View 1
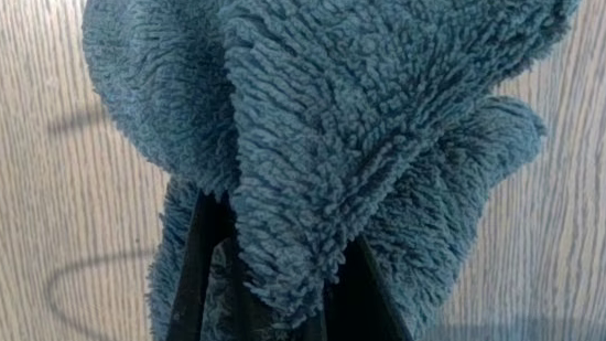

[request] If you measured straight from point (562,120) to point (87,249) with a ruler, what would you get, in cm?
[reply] 33.8
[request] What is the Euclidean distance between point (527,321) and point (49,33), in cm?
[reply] 40.3
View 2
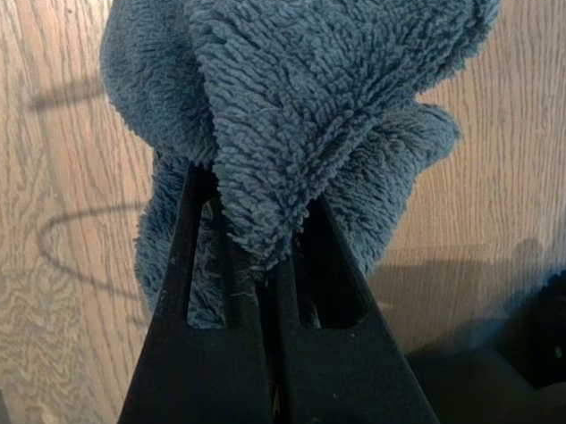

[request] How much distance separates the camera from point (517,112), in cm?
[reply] 51.2
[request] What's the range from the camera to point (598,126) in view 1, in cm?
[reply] 51.3
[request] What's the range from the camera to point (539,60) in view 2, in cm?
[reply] 49.2
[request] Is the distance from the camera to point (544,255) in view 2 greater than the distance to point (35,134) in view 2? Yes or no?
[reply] yes
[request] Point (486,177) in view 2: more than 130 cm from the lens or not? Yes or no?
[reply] no
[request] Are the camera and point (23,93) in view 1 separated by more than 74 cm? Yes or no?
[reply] no
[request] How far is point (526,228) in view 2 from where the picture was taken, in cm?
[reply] 56.6
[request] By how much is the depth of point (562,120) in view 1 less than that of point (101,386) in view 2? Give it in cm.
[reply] 9.3
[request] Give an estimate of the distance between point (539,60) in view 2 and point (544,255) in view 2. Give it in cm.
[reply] 18.8
